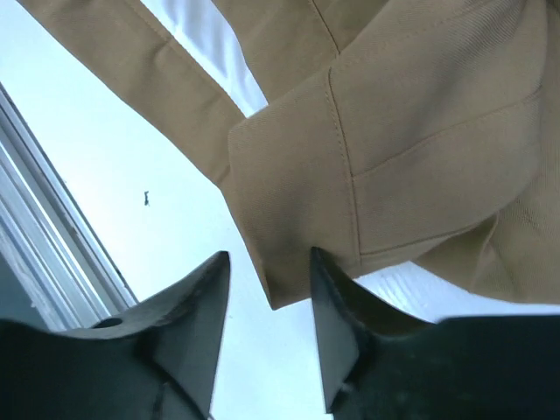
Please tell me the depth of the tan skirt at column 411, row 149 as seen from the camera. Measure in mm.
129
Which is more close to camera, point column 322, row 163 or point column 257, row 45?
point column 322, row 163
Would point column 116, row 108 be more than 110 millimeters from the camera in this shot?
Yes.
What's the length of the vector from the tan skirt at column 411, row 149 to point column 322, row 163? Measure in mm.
34
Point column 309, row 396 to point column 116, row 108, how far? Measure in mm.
264
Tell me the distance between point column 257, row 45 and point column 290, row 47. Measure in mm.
17
